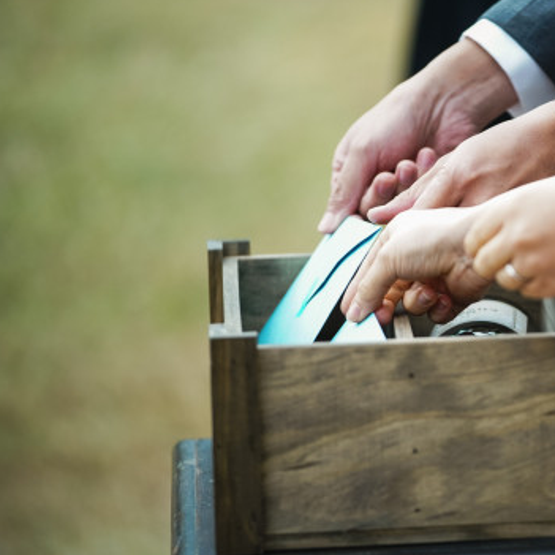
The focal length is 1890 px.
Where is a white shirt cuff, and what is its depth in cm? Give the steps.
Position in the image: (514, 67)
Endpoints: (478, 21), (544, 101)
Size in pixels = √((544 - 478)² + (101 - 21)²) = 104 px
Actual size ≈ 8.8 cm
Distance = focal length × actual size / size in pixels = 1890 × 8.8 / 104 = 159.9 cm
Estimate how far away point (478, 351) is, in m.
1.191
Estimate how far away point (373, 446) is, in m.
1.194
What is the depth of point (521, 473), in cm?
120.6
